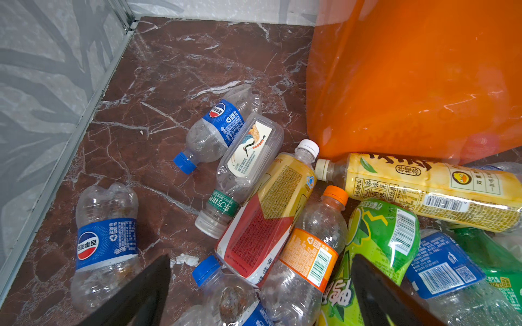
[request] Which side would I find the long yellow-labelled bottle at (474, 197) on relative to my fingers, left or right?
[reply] right
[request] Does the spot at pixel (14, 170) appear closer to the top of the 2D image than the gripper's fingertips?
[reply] yes
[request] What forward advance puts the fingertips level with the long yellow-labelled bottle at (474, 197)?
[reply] 0.088 m
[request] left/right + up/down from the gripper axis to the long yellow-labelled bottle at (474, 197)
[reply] right: 0.221 m, then down: 0.026 m
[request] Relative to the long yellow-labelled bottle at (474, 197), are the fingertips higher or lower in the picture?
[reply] lower
